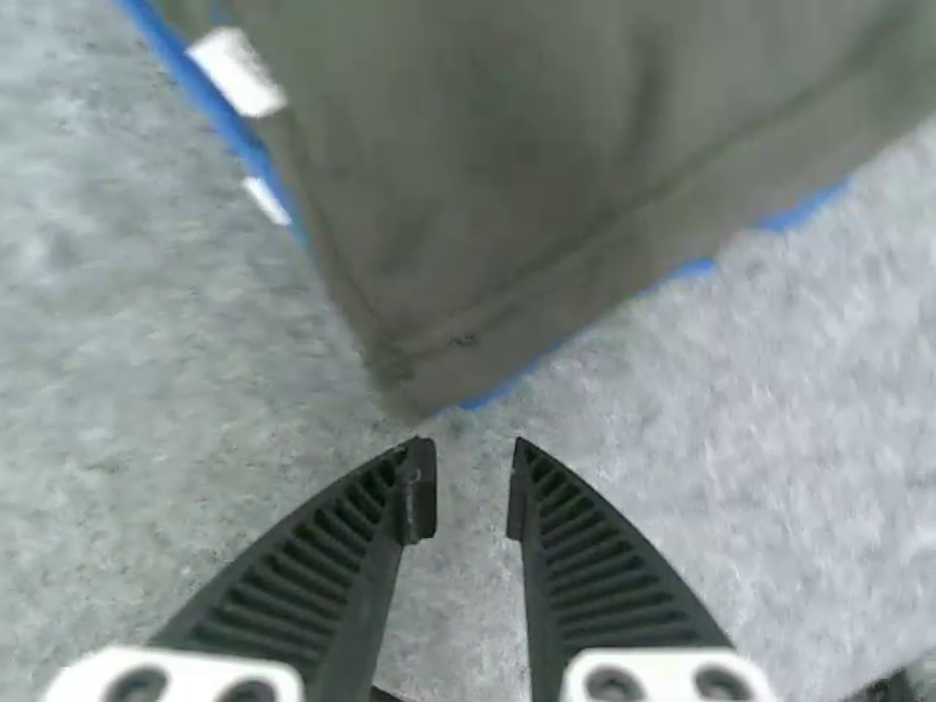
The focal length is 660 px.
The real width of the small white tag located at <225, 54> is roughly 10 millimeters.
